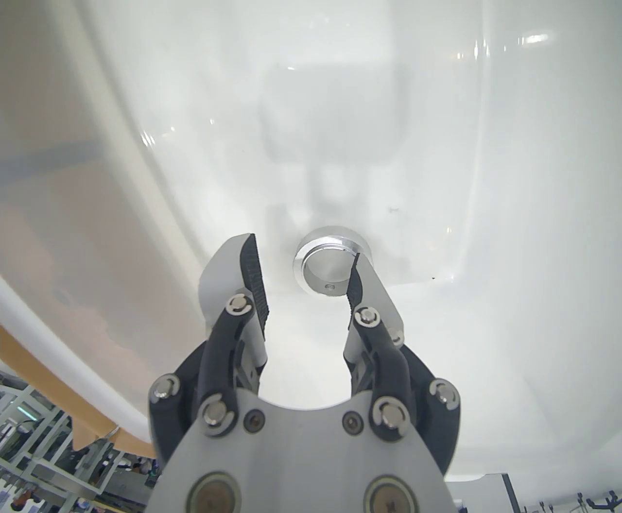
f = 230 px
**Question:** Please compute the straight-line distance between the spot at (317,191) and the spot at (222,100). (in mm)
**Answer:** 66

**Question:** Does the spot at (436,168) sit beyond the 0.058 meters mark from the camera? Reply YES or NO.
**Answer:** YES

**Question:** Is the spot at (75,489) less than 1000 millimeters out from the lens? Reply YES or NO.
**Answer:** NO

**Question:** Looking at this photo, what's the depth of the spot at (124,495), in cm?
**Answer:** 251.7

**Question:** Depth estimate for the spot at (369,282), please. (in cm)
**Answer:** 9.9

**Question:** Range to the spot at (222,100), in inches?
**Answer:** 4.4

